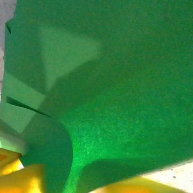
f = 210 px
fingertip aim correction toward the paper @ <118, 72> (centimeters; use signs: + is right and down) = [1.8, -4.5]
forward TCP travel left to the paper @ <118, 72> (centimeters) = 0.6
